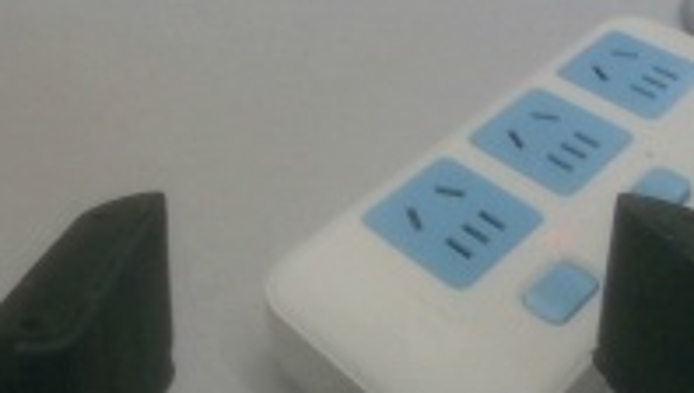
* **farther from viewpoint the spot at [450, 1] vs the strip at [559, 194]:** the spot at [450, 1]
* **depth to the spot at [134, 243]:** 8.4 cm
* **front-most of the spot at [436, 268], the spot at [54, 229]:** the spot at [436, 268]
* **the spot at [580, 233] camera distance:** 19.0 cm
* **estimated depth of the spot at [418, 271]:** 18.3 cm
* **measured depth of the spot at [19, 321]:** 6.9 cm
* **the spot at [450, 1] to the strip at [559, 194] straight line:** 14.2 cm
